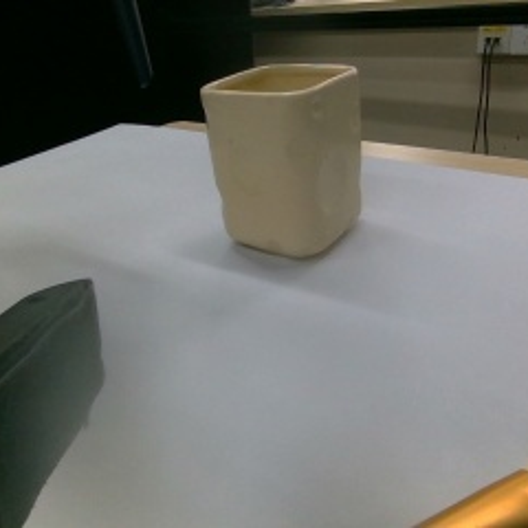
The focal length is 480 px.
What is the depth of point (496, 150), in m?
1.46
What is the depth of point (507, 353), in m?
0.23
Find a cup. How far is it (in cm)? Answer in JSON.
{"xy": [284, 155], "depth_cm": 27.4}
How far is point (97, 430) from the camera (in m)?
0.21
